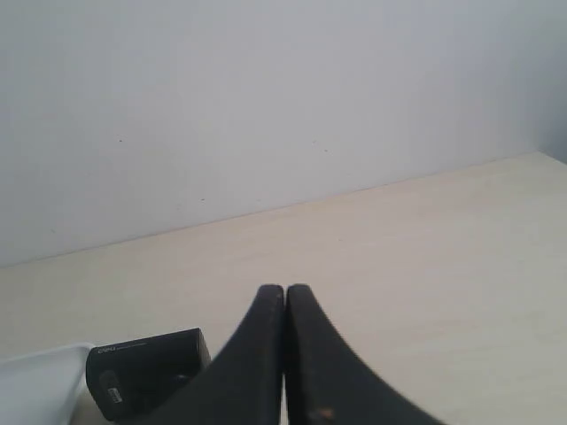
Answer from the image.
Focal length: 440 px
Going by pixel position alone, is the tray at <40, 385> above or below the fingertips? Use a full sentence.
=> The tray at <40, 385> appears below the fingertips in the 2D image.
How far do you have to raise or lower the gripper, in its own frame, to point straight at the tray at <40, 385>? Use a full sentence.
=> For the arm to point straight at the tray at <40, 385>, its up/down shift in the gripper's frame is 262mm down.
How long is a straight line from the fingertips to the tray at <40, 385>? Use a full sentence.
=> The tray at <40, 385> sits 437mm from the gripper's fingertips.
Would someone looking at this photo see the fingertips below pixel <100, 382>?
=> No.
